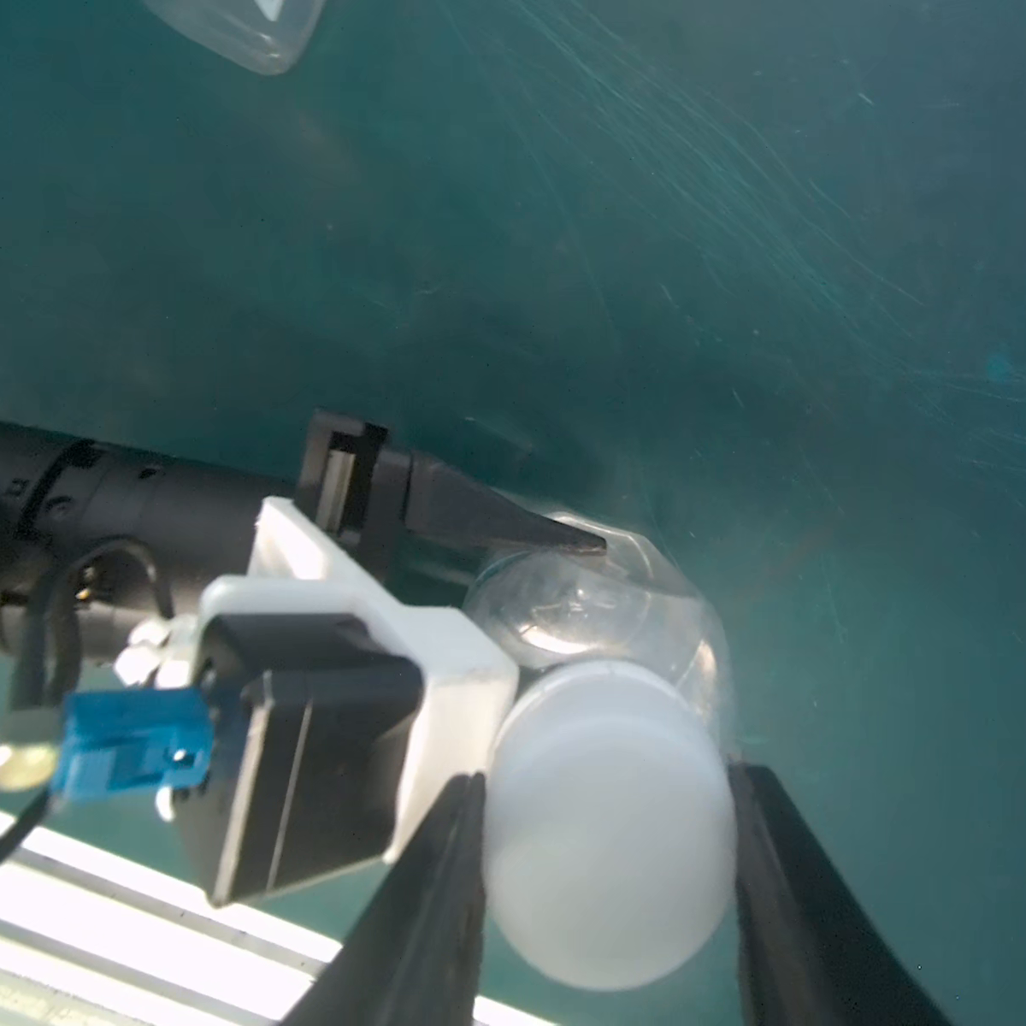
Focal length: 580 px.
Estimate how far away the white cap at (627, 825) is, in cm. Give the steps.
Physical span ~ 3.8 cm
Opposite edges: (485, 825), (734, 825)
Span in the image = 734 - 485 = 249 px
Depth = focal length * physical span / span in the image = 580 * 3.8 / 249 = 8.9 cm
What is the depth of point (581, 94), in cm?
24.6
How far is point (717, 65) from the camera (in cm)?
25.0
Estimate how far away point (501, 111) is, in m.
0.244
